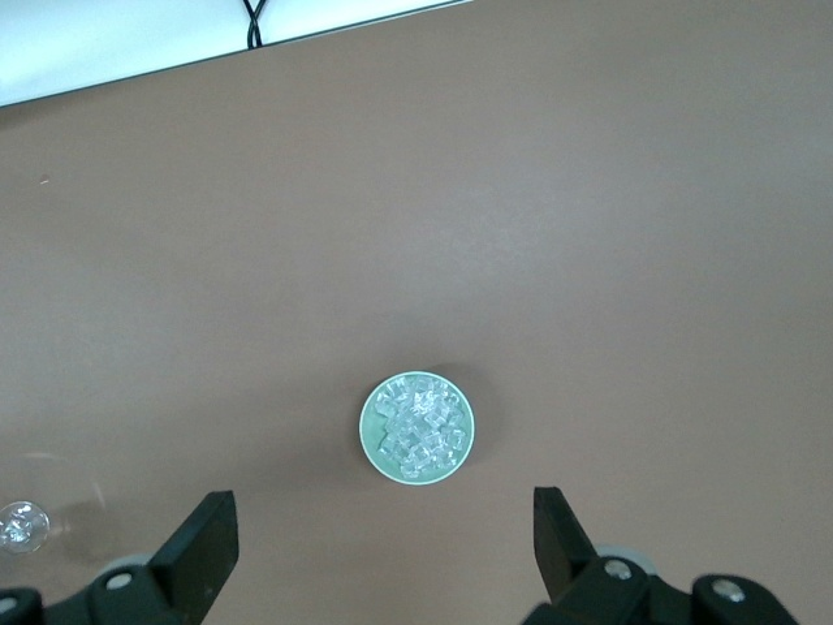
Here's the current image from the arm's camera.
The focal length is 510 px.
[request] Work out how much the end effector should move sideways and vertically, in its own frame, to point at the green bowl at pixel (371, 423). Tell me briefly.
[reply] It's 42 millimetres left and 120 millimetres down.
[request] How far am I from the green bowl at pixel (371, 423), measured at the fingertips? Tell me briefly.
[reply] The green bowl lies roughly 443 millimetres from the fingertips.
